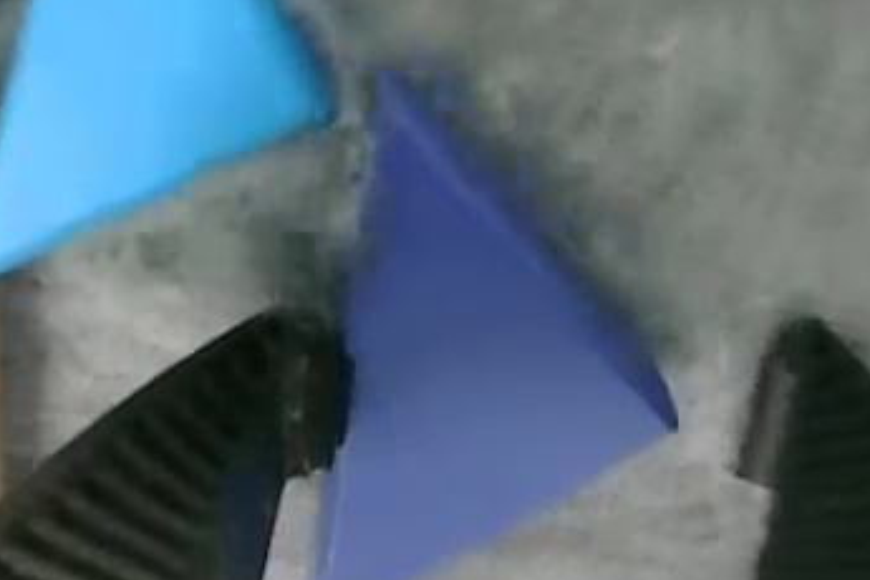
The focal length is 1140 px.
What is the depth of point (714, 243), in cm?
10.7
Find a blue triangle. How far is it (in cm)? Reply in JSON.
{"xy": [500, 389], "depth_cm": 10.9}
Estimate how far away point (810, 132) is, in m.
0.10
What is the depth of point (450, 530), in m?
0.12
